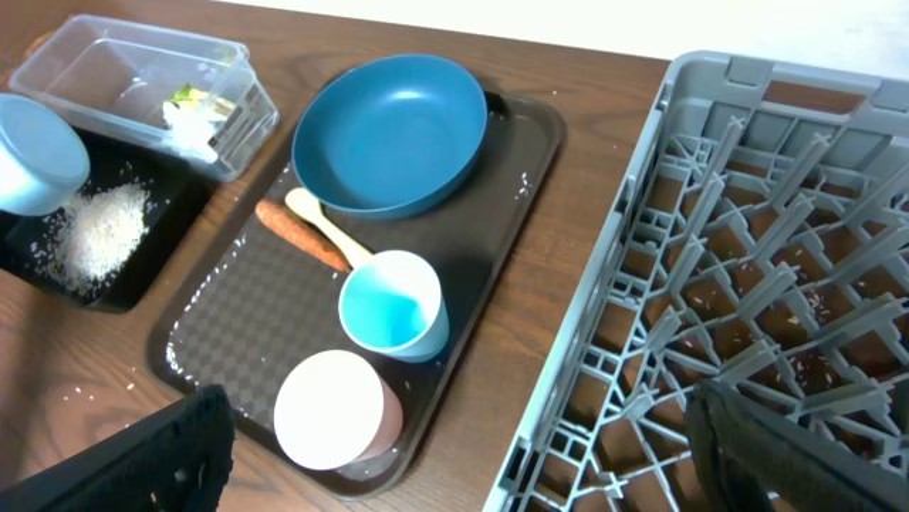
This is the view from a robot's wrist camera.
1. If the camera may only move in a straight line, which of the carrot near (279, 219) or the pink cup near (338, 418) is the shorter trip to bump?
the pink cup
2. Seen from the wrist camera, if the arm fetches the pink cup near (338, 418) and brings it back to the gripper's starting point, is the trip back a move to the left?
no
3. Which way should the camera pan to bring the carrot near (279, 219) to the middle of the frame: left or right?
left
4. A robot reported the pink cup near (338, 418) as the less distant object compared with the carrot near (279, 219). Was that report accurate?
yes
